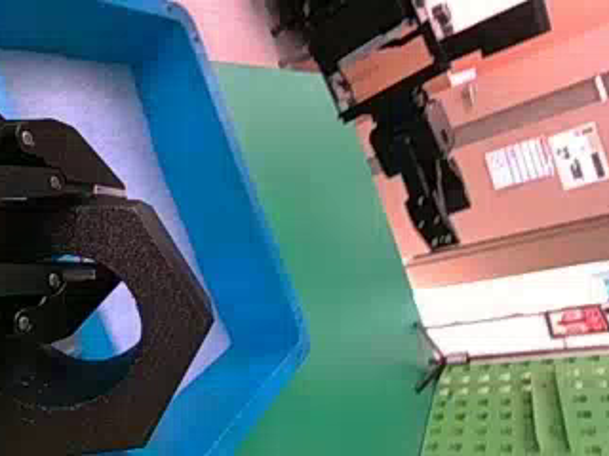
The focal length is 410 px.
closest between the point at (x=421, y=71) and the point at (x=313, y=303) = The point at (x=421, y=71).
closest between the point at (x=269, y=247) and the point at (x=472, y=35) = The point at (x=472, y=35).
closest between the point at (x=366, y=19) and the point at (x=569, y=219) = The point at (x=366, y=19).
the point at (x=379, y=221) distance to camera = 1.079 m.
